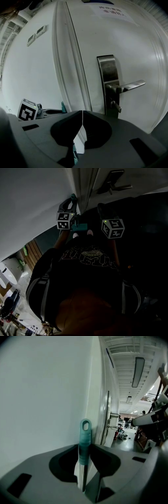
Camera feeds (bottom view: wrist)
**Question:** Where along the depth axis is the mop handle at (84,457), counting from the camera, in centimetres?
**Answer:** ~9.5 centimetres

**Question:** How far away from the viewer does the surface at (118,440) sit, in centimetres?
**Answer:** ~220.3 centimetres

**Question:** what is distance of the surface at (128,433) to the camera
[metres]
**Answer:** ~3.029 metres

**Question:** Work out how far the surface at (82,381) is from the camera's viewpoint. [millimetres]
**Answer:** ~83 millimetres

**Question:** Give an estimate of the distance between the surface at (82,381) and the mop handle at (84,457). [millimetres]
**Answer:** ~161 millimetres

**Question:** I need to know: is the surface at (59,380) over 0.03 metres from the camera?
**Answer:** yes

